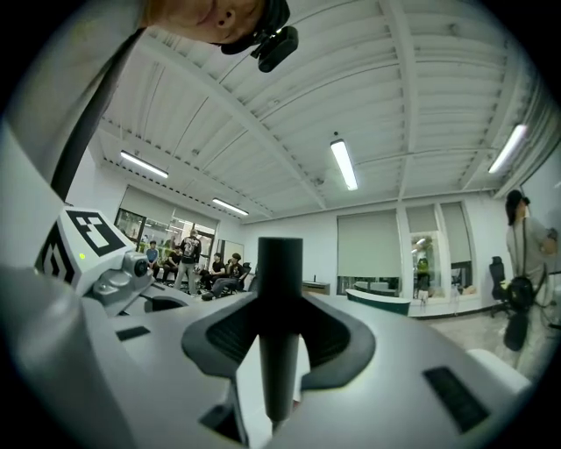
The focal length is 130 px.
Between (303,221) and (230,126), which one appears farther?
(303,221)

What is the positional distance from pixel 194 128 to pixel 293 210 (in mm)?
3206

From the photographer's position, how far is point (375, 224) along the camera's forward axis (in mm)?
2923

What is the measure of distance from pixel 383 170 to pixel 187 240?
4408 mm

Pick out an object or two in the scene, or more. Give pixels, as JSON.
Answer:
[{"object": "black handle", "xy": [279, 298]}]

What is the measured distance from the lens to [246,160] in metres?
2.296

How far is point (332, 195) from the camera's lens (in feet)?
10.543

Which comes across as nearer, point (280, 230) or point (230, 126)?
point (230, 126)

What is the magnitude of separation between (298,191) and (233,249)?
325.2 centimetres

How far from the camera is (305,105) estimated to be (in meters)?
1.264

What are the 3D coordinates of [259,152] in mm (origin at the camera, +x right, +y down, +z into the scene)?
(-388, -1294, 2078)

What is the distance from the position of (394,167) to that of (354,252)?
209.1 centimetres

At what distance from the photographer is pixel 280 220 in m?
4.500

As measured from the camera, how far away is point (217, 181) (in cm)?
295.5

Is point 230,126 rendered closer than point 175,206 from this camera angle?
Yes

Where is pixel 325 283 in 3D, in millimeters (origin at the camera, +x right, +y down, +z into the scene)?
(1020, 1328, 2920)

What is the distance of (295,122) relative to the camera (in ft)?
4.943

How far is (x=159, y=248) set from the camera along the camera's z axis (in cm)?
332.8
